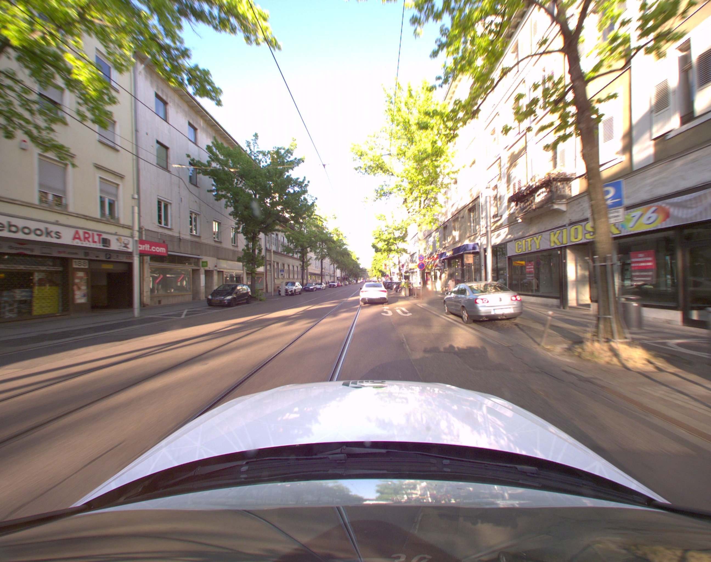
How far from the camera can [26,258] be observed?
36.9 ft

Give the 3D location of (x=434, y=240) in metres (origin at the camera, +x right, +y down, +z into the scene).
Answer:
(9.61, -4.98, 34.48)

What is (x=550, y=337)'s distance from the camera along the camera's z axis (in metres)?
6.59

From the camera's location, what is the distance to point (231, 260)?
28053 mm

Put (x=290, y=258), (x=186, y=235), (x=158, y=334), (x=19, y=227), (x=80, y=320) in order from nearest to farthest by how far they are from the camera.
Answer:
(x=158, y=334), (x=19, y=227), (x=80, y=320), (x=186, y=235), (x=290, y=258)

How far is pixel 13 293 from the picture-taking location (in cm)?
1325

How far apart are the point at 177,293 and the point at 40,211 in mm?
9467

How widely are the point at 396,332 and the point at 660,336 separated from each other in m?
5.99

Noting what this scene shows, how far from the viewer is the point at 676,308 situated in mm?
7272

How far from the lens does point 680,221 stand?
697 cm

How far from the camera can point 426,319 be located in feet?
33.5

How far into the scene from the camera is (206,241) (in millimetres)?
23688

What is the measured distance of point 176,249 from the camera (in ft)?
65.8

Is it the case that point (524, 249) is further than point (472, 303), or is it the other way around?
point (524, 249)

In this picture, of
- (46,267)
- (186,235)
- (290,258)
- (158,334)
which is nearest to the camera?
(158,334)

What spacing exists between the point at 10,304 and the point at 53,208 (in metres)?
4.49

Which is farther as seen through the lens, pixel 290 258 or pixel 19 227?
pixel 290 258

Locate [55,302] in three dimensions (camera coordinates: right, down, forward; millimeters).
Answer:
(-14558, 1084, 12698)

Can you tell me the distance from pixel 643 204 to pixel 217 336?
13.5m

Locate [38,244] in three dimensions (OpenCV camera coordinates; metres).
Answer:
(-12.33, -1.31, 10.19)

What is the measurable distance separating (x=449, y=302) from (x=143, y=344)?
10838 mm

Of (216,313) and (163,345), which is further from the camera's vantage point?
(216,313)

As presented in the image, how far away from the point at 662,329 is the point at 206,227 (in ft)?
91.8
